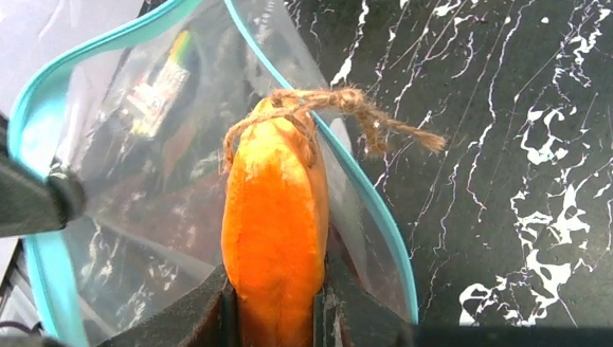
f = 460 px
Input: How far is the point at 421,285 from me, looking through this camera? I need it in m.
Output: Somewhere near 0.340 m.
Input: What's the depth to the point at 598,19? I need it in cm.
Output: 32.3 cm, roughly.
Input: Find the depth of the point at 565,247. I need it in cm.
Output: Looks like 29.4 cm.
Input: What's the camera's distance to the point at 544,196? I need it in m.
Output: 0.311 m from the camera.
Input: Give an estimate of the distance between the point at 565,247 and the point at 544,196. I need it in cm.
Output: I get 3.7 cm.
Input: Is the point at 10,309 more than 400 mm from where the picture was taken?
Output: Yep
